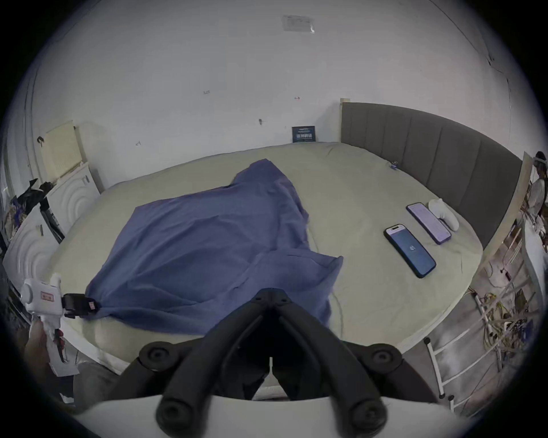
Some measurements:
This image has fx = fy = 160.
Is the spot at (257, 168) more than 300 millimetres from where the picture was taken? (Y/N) Y
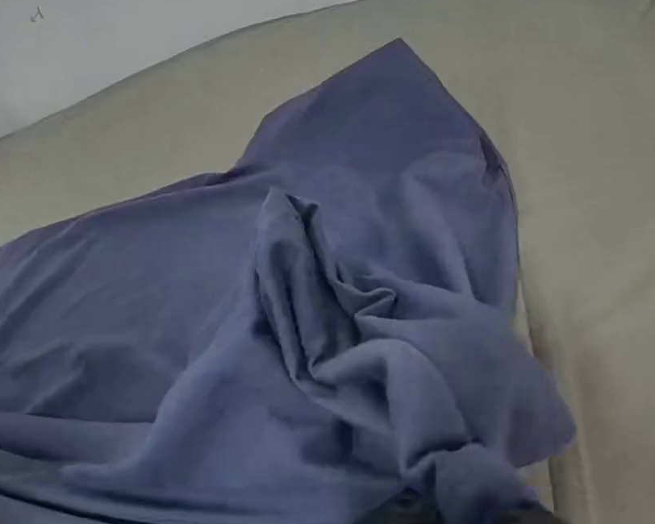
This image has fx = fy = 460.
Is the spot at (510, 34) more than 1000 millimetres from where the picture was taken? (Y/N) N
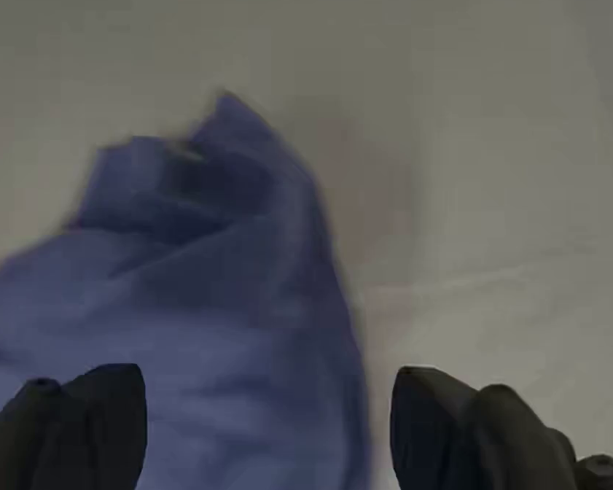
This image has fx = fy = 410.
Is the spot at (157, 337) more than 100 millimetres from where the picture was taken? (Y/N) Y
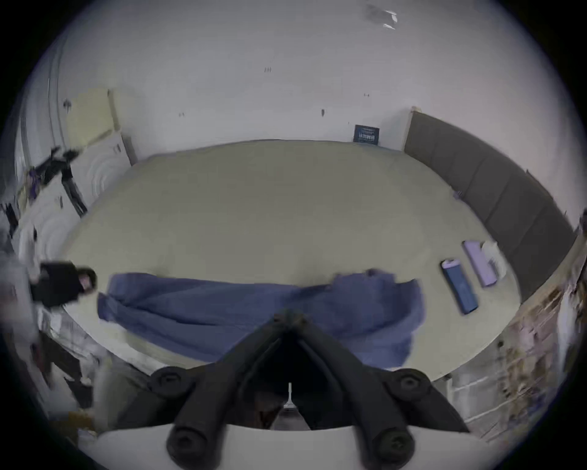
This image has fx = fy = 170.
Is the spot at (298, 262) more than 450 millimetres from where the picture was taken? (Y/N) N
